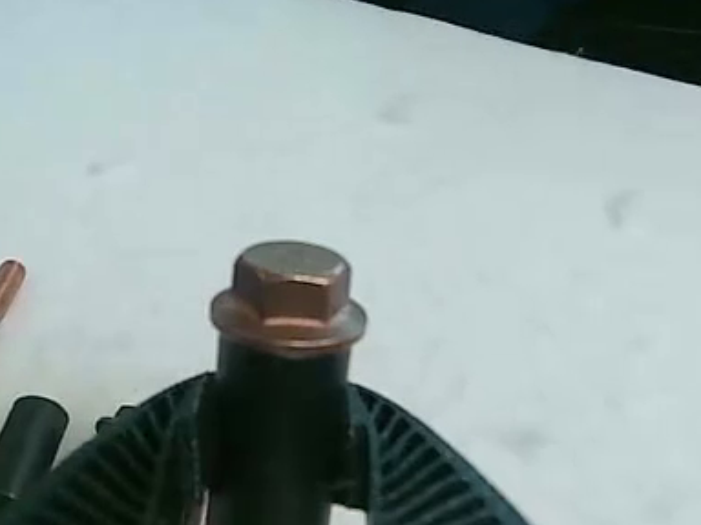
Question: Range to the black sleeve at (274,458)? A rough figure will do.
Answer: Close to 12 cm.

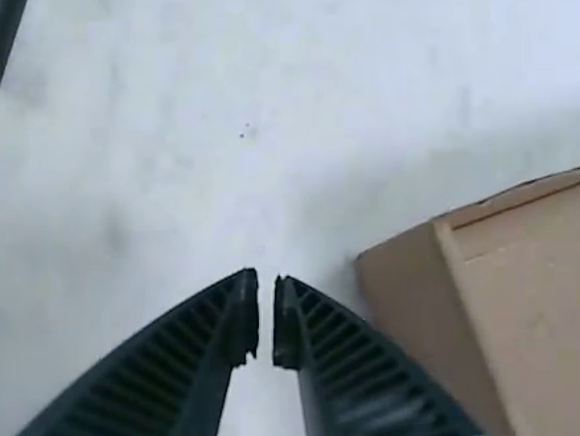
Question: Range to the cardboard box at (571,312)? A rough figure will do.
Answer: Close to 21 cm.

